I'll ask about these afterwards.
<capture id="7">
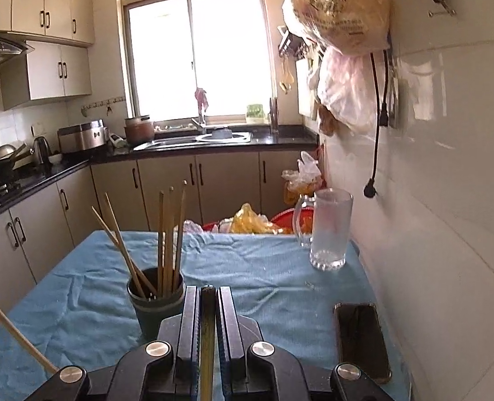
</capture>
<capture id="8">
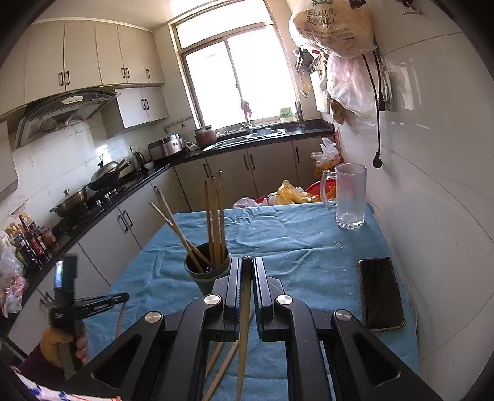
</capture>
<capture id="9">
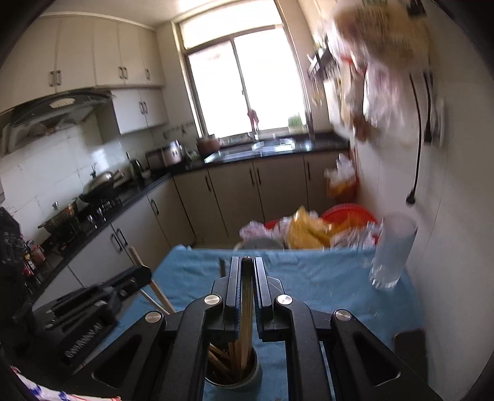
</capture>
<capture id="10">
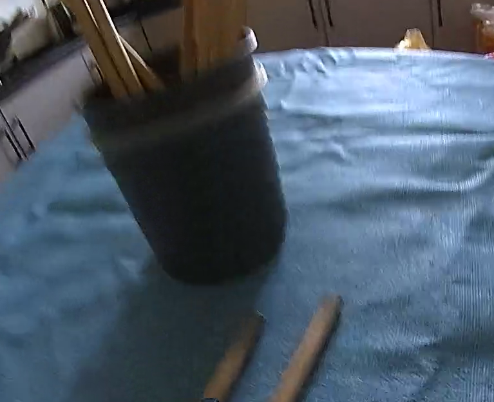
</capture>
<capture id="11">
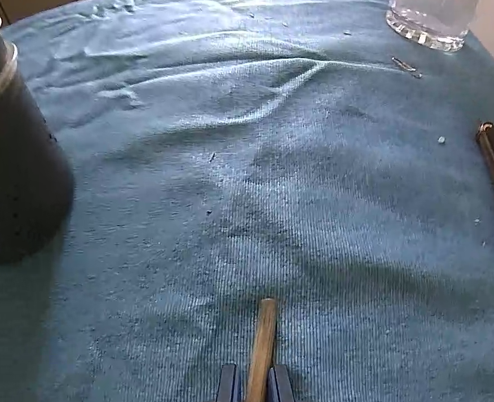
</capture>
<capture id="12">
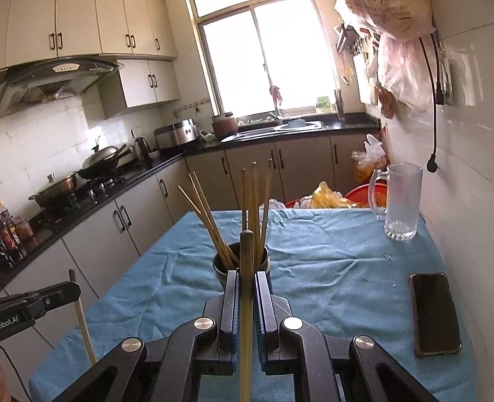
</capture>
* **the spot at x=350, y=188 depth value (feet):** 5
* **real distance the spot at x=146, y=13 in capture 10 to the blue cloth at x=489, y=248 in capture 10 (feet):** 5
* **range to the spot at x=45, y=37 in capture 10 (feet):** 5
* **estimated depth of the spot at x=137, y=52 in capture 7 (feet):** 6
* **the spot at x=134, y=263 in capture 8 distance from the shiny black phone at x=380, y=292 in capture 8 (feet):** 2
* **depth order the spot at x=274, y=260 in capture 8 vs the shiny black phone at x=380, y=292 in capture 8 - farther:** spot at x=274, y=260 in capture 8
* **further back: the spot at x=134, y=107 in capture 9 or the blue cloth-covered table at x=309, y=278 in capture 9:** spot at x=134, y=107 in capture 9
